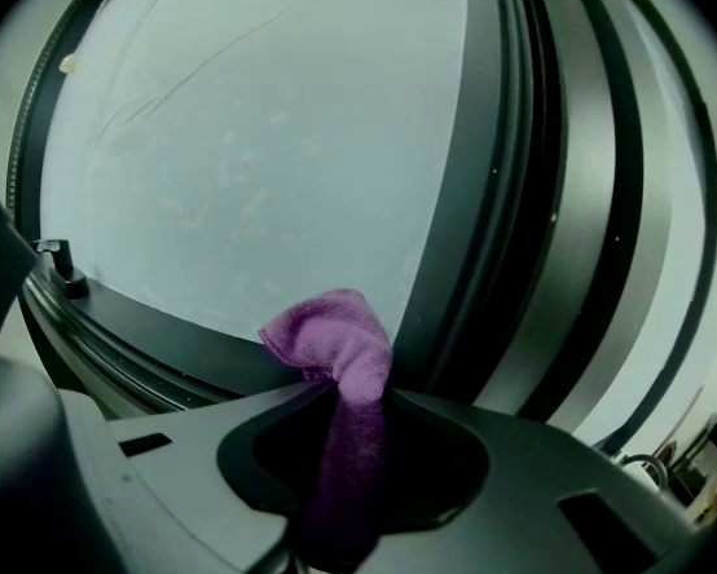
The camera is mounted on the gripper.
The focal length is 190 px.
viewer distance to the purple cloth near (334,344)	10.4 cm
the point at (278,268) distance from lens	12.9 cm
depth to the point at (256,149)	10.6 cm
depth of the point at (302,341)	10.9 cm
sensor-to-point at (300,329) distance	11.1 cm
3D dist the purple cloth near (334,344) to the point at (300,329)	2.3 cm
